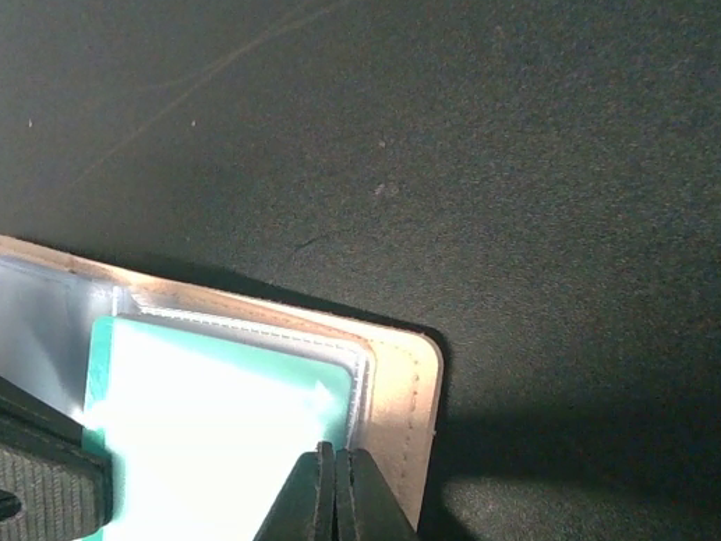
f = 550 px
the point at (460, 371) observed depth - 90 mm.
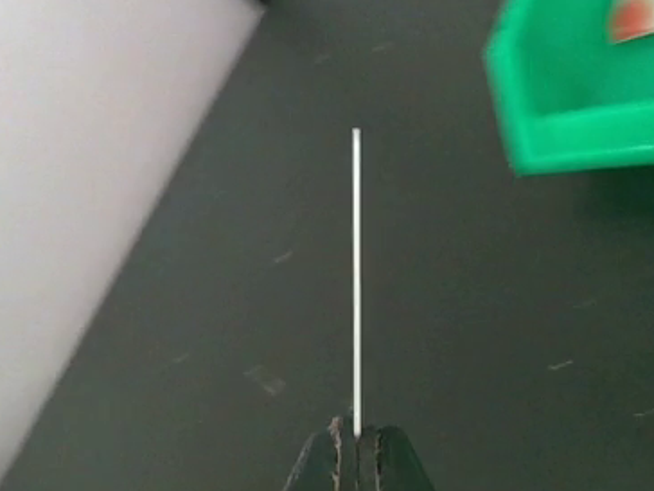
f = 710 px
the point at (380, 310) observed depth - 438 mm.
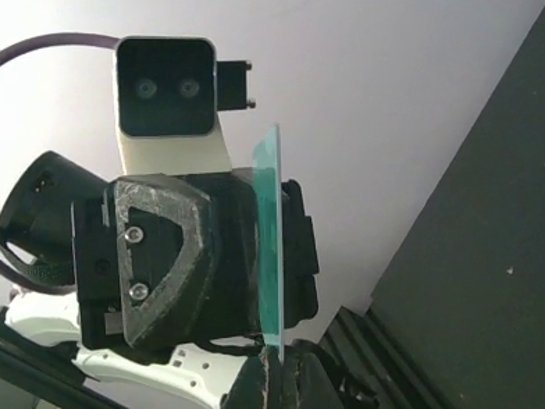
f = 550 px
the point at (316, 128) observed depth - 756 mm.
